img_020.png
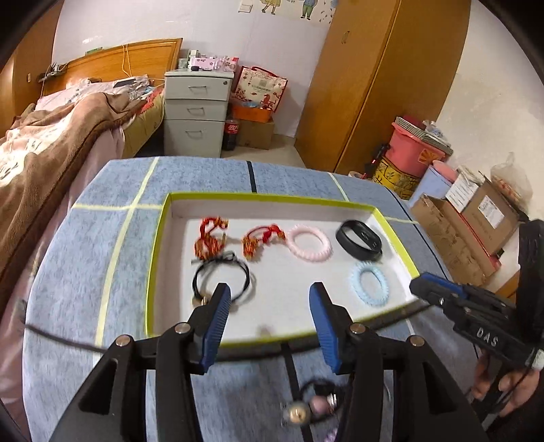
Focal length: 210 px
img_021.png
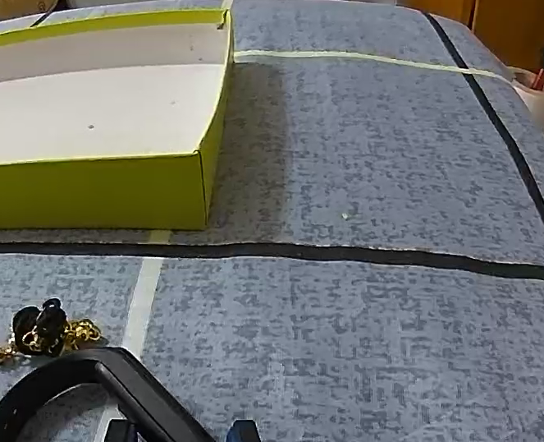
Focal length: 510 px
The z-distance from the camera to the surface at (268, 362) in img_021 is 138 mm.
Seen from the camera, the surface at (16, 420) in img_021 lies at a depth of 117 mm.
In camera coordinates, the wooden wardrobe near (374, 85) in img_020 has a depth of 702 mm.
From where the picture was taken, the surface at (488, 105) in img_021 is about 259 mm away.
